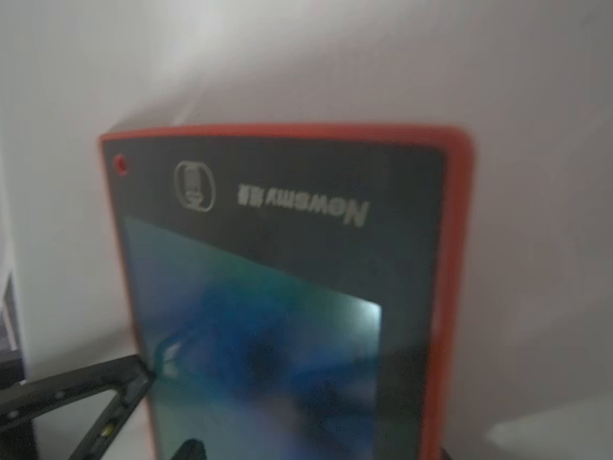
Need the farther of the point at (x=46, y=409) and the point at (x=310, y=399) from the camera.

point at (x=46, y=409)

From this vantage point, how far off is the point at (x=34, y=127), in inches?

4.1

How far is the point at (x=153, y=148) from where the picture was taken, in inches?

3.9

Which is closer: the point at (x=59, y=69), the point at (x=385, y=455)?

point at (x=385, y=455)

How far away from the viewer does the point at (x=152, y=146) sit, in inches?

3.9

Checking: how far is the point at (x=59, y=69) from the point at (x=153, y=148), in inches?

1.5

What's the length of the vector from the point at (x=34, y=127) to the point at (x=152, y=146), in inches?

1.6

